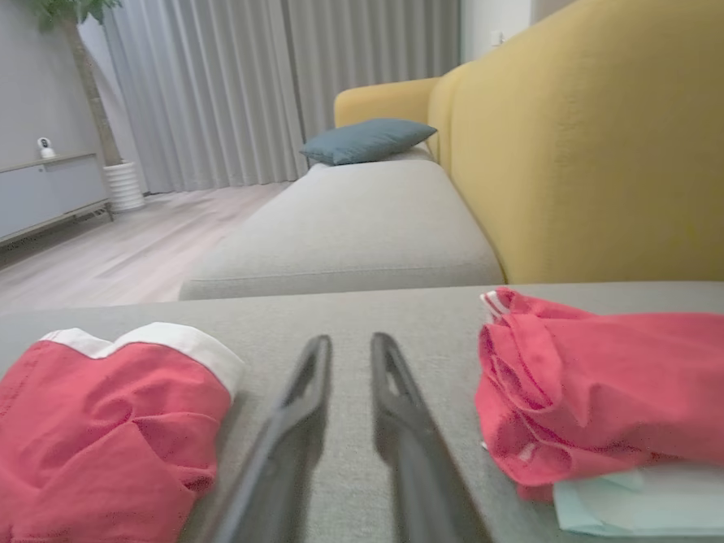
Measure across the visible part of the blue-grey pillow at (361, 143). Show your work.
Actual span: about 54.9 cm
Opposite edges: (308, 157), (428, 126)
Apparent span = sqrt((428 - 308)^2 + (157 - 126)^2) = 124 px
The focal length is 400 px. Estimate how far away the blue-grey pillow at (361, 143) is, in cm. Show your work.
Depth = focal length * actual span / apparent span = 400 * 54.9 / 124 = 177.1 cm
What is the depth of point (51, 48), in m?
2.812
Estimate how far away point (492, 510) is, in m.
0.196
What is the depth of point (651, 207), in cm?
48.0
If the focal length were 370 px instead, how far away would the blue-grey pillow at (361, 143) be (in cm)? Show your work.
Depth = focal length * actual span / apparent span = 370 * 54.9 / 124 = 163.8 cm
